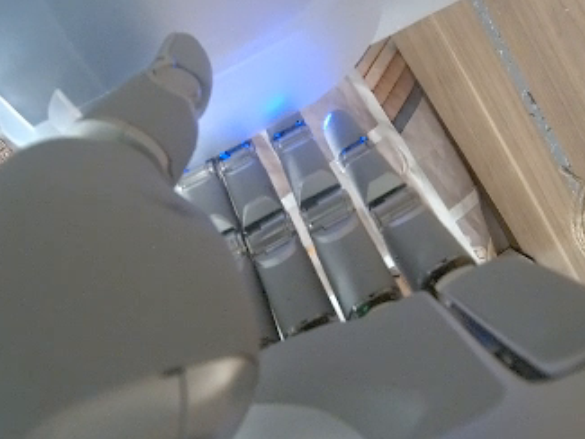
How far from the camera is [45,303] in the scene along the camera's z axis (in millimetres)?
49

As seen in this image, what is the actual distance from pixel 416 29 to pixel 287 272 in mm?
480

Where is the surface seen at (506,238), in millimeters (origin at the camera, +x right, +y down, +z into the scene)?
(341, 28, 631)

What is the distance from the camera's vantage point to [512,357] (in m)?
0.066

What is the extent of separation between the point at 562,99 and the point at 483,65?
10.4 cm

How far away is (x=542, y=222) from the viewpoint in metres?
0.496

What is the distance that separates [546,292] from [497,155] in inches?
19.11

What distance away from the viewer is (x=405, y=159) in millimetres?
601

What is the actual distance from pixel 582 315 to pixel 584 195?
0.814ft

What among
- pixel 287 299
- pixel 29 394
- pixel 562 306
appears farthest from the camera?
pixel 287 299

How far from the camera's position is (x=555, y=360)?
62 millimetres

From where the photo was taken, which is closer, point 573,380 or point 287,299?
point 573,380

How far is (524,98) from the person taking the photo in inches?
14.60

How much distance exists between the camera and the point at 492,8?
13.35 inches

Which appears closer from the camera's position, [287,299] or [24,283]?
[24,283]

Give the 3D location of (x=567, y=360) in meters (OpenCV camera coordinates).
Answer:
(0.043, 0.020, 0.061)

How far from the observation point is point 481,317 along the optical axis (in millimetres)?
73

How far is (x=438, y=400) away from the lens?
0.060 metres

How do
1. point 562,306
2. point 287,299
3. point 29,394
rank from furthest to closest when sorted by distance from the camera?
point 287,299 > point 562,306 > point 29,394

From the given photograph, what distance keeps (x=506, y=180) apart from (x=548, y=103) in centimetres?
19.8

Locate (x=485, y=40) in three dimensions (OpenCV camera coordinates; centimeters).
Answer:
(18.2, -15.5, 37.9)

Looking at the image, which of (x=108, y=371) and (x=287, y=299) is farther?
(x=287, y=299)
